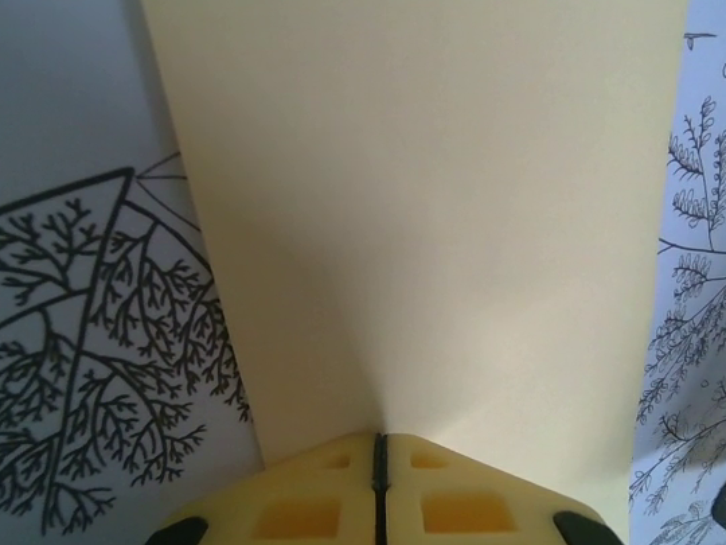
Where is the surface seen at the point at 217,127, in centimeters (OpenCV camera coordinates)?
(-1.7, -1.7, 6.1)

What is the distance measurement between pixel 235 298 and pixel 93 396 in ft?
0.069

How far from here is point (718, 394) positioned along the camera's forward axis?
173 millimetres

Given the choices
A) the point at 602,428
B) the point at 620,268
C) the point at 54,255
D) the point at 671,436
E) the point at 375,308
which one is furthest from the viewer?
the point at 671,436

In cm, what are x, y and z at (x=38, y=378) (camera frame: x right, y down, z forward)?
(-3.8, 1.2, 6.1)

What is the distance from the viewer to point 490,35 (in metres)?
0.077

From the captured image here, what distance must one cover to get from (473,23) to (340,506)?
0.227 feet

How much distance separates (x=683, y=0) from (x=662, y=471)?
0.142 m

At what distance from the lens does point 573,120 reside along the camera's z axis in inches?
3.61

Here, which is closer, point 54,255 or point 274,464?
point 54,255

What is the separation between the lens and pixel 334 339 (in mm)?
81

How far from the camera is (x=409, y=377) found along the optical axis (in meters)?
0.092

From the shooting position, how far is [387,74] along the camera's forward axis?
70mm

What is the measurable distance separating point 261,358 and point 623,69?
0.082m

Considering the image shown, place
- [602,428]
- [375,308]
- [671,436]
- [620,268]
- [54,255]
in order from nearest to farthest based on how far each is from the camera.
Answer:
[54,255]
[375,308]
[620,268]
[602,428]
[671,436]

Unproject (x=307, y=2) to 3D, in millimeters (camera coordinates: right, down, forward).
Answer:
(-7, -32, 62)

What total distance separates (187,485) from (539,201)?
7.4 centimetres

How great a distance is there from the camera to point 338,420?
0.285 ft

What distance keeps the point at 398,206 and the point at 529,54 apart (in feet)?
0.106

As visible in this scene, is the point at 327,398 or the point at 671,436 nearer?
the point at 327,398

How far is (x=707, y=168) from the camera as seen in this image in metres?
0.122

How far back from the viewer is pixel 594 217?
0.343ft

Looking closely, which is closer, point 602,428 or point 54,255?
point 54,255
